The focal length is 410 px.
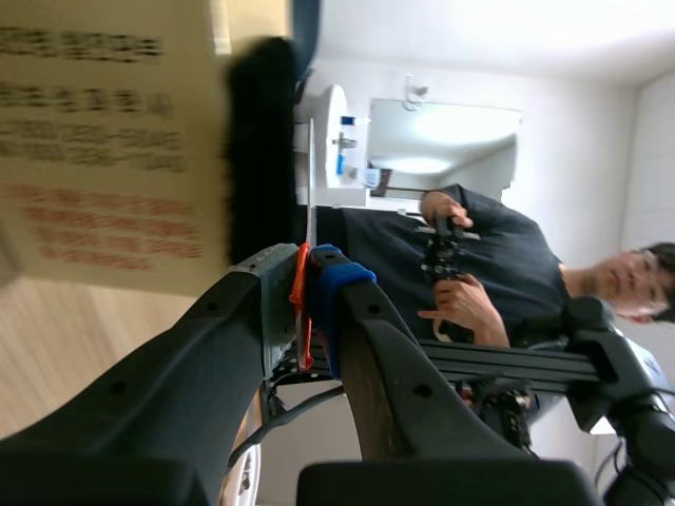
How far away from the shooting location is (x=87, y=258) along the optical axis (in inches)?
6.60

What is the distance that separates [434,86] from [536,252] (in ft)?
5.89

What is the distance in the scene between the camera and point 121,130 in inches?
5.19

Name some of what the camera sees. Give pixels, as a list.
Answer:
- thin strip (302,306)

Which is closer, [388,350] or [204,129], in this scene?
[388,350]

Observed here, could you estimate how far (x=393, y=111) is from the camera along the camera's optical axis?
8.598ft

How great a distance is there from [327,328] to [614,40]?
2505 mm

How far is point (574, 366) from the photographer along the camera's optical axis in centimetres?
77.0

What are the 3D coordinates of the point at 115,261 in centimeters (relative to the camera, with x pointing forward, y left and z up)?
(16.7, 9.3, -0.5)

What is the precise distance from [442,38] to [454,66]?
33.9cm

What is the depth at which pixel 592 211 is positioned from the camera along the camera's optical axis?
8.110ft

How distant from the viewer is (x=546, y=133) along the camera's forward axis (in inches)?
97.53

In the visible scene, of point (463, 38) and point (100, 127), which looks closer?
point (100, 127)

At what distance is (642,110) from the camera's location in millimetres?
2353

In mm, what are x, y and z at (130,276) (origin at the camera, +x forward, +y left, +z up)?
(170, 89, -11)

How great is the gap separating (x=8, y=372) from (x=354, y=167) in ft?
8.02

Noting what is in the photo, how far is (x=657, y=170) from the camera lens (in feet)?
7.20

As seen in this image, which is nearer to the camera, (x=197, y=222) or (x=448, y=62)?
(x=197, y=222)
